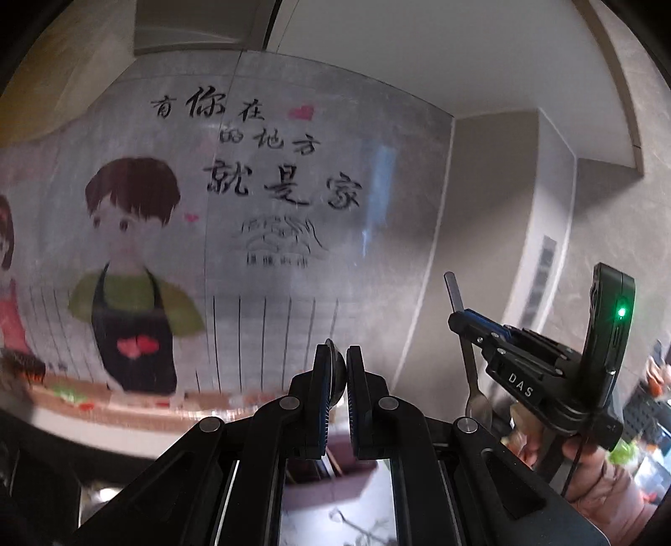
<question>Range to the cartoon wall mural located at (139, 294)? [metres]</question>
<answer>about 0.311 m</answer>
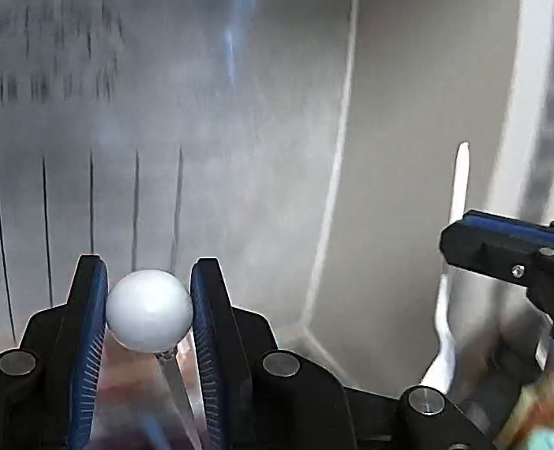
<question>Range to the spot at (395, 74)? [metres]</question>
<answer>about 0.438 m</answer>
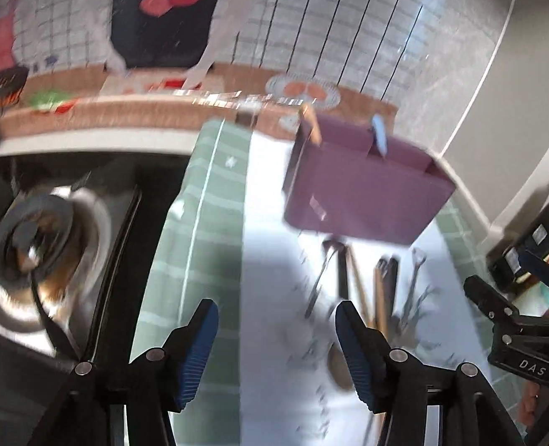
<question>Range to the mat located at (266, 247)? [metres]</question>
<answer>about 0.261 m</answer>
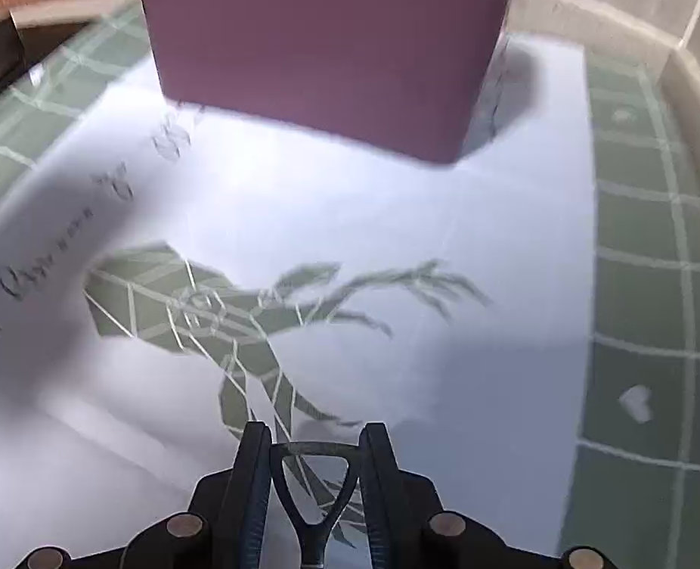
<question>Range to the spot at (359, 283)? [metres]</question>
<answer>about 0.184 m</answer>
